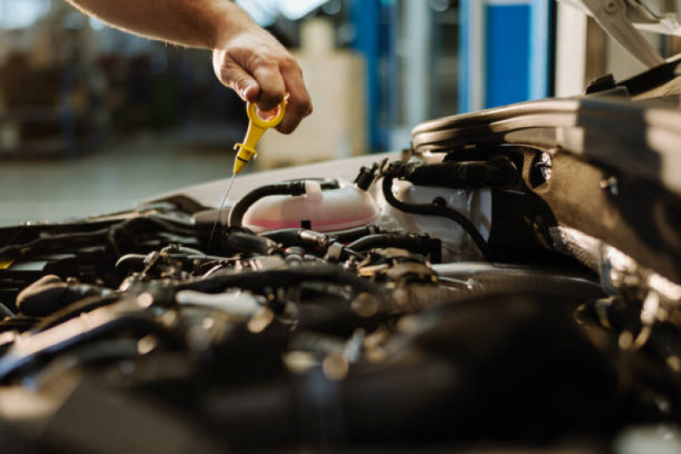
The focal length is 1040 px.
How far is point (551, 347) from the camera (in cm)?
84.2
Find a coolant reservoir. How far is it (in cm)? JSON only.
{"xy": [314, 210], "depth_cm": 134.4}
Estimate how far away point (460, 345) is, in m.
0.836
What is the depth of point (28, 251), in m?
1.384
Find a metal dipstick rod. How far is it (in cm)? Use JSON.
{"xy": [248, 149], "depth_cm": 139.9}
